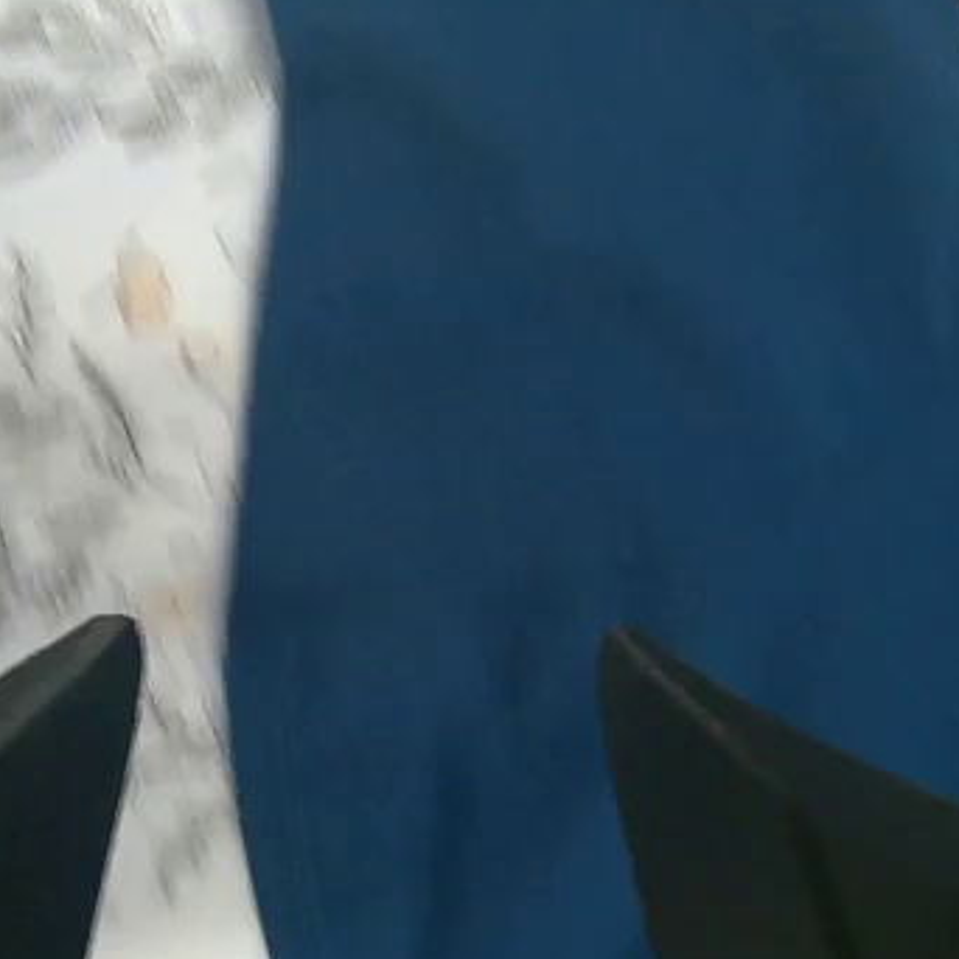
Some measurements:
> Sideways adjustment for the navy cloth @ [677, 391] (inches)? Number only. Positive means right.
2.7
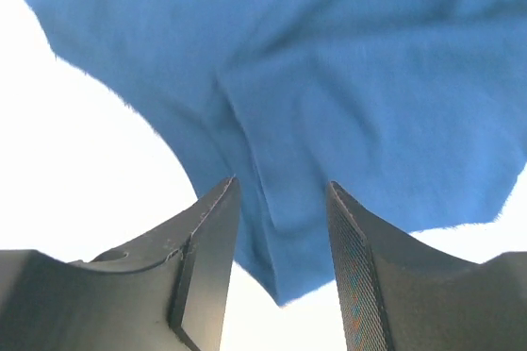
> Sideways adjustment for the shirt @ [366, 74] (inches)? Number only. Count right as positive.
1.8
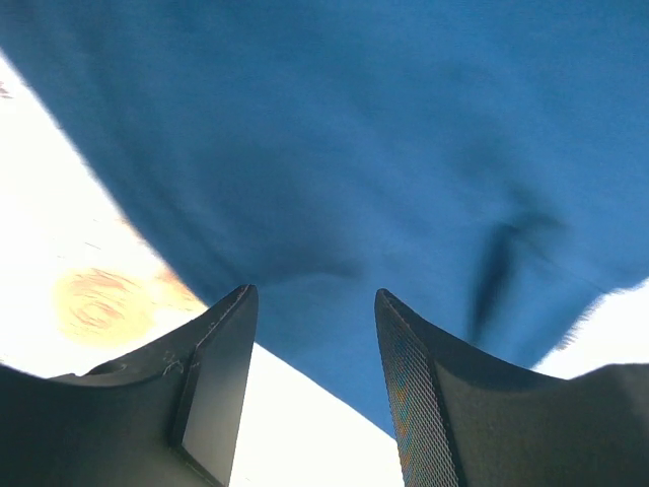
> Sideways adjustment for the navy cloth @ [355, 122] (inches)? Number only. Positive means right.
0.6
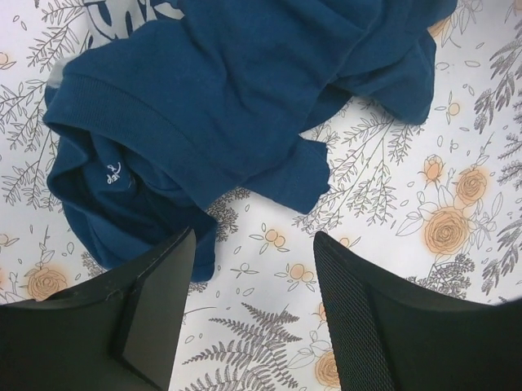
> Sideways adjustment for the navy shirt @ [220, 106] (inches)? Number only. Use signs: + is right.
-0.6
